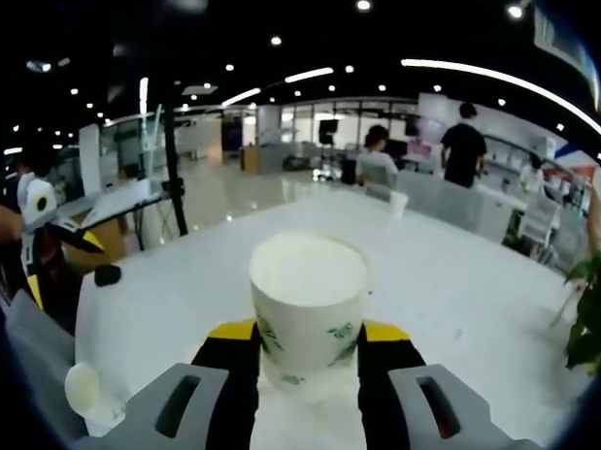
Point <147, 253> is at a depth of 49.5 centimetres.
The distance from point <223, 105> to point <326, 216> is 699.6 centimetres.
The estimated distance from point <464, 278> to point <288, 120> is 697.7 centimetres.
